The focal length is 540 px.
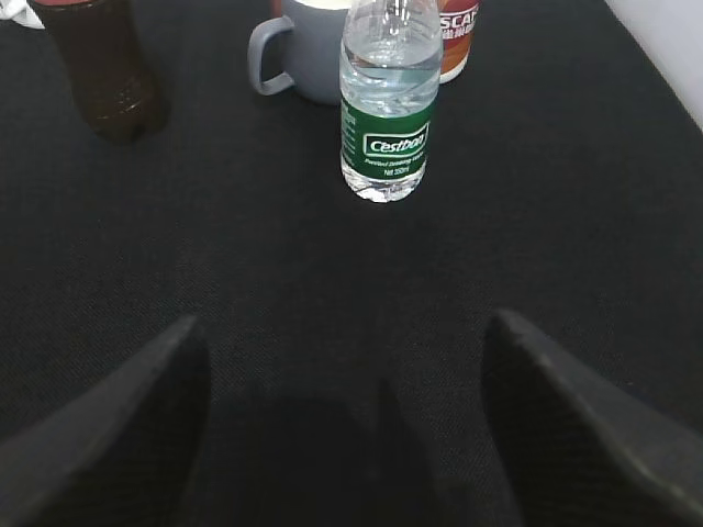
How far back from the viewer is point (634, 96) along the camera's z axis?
428 mm

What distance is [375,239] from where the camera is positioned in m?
0.346

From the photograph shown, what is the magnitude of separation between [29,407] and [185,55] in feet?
0.988

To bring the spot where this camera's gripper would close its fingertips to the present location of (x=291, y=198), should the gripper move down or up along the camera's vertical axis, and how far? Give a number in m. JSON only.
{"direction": "up", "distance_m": 0.056}

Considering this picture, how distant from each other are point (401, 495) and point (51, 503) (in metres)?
0.225

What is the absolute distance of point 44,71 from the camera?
0.445 m

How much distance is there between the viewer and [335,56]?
0.379m

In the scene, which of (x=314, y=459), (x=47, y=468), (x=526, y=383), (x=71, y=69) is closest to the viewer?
(x=47, y=468)

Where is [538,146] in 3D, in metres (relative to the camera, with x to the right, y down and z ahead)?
(0.135, -0.071, 0.396)

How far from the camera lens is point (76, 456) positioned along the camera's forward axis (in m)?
0.070

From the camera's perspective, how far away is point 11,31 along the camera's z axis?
1.568 feet

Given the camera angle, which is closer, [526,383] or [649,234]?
[526,383]

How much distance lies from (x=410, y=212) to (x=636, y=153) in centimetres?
17.5

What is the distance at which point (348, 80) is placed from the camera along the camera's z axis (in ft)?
1.011

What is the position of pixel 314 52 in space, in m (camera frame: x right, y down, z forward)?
(-0.028, -0.135, 0.382)

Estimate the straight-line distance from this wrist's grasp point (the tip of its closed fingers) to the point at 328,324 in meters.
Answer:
0.191

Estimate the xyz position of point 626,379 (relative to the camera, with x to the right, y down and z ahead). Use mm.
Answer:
(147, 73, 293)

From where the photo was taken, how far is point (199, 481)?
261 millimetres

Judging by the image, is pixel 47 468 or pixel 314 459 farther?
pixel 314 459

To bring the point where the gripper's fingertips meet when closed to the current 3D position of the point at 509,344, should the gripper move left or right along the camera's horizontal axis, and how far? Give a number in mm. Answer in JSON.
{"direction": "right", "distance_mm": 31}

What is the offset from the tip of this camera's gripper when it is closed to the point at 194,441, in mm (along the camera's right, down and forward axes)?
(-31, 15, -10)

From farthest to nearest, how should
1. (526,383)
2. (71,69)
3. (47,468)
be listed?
(71,69), (526,383), (47,468)

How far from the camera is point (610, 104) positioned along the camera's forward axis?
422 millimetres

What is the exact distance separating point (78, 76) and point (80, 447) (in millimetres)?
340

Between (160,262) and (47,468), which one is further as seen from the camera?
(160,262)

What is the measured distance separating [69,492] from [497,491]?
0.781ft

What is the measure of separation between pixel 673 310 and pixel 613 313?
3.6 cm
